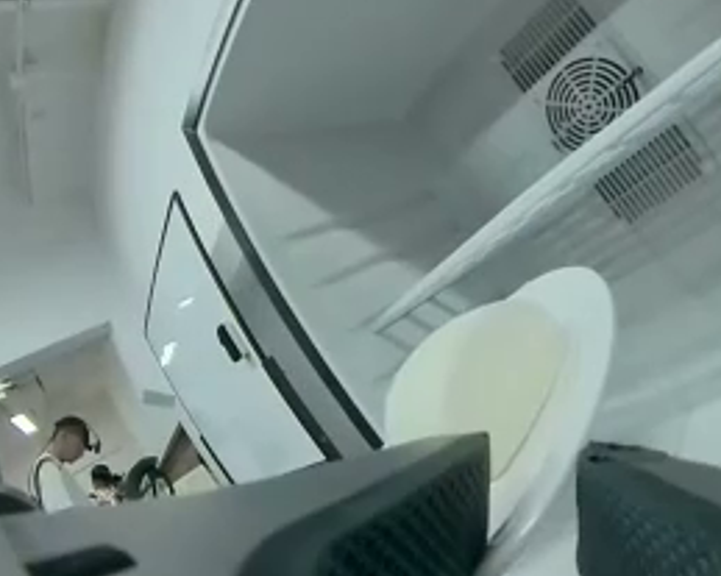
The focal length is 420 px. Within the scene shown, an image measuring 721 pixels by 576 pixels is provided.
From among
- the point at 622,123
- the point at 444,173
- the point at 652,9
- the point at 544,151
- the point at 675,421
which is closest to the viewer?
the point at 622,123

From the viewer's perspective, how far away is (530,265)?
1.261 ft

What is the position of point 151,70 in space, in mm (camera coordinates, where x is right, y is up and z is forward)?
(-936, 861, 1703)

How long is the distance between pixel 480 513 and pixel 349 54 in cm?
31.8

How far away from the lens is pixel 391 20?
0.948 ft

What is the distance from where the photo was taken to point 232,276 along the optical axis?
162.8 cm

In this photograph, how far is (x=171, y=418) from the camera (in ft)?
11.435

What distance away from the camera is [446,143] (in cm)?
40.5

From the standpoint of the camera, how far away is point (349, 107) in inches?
14.63

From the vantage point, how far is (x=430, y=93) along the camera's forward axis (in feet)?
1.303

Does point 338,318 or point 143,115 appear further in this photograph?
point 143,115

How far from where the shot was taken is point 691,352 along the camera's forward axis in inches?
11.43

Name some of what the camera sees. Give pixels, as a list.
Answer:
- plate (502, 374)

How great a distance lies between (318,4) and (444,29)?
12.9cm

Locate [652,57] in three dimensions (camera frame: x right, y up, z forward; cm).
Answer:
(20.6, 17.5, 22.9)

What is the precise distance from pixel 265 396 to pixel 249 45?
119.0 centimetres

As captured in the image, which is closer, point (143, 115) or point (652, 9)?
point (652, 9)

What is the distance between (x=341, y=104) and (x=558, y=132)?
0.193 m
